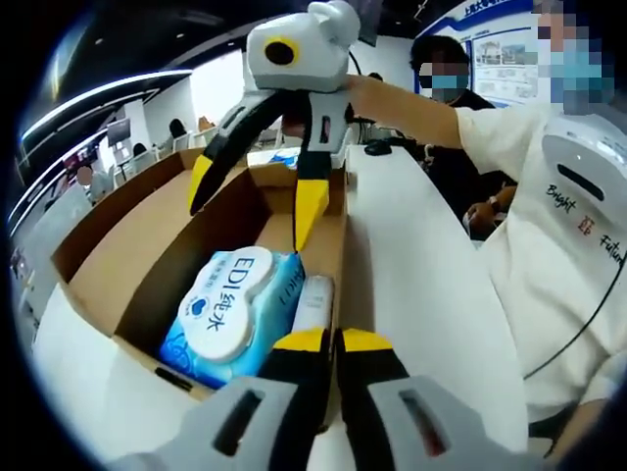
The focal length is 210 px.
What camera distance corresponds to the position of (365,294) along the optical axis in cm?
21.3

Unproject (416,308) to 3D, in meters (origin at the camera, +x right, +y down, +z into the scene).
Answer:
(0.094, 0.072, 0.193)

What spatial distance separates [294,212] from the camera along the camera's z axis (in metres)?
0.138

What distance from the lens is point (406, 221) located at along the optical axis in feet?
1.025

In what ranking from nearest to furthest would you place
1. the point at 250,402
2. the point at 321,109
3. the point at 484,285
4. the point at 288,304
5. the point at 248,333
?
the point at 250,402, the point at 248,333, the point at 321,109, the point at 288,304, the point at 484,285

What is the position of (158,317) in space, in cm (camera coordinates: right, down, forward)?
(-14.7, 6.8, 12.4)

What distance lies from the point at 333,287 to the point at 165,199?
248 millimetres

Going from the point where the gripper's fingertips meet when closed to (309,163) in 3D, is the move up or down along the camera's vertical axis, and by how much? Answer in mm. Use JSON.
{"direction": "up", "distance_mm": 103}

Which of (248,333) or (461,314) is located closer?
(248,333)

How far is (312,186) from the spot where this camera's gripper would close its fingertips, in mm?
86

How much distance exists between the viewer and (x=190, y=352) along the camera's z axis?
0.107m

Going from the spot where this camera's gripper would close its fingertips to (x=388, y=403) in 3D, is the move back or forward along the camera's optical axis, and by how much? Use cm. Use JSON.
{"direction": "back", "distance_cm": 8.0}

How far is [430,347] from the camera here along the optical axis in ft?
0.515

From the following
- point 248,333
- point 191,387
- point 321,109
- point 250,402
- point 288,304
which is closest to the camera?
point 250,402

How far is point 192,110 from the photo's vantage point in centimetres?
357.5

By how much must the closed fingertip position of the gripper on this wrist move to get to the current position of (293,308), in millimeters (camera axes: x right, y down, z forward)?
(-26, 9, 45)

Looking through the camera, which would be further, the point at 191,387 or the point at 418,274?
the point at 418,274

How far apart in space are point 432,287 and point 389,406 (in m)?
0.198

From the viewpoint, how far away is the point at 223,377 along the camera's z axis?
9.8 cm

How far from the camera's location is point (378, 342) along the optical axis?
0.083 m

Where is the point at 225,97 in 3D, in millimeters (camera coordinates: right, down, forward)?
(-2439, -3401, 3646)

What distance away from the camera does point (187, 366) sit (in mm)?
101

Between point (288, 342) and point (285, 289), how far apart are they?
0.272ft

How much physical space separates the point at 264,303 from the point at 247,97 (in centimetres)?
18.1

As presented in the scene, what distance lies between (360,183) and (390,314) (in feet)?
0.989

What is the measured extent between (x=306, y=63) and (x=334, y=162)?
0.086m

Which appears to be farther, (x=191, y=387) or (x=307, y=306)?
(x=307, y=306)
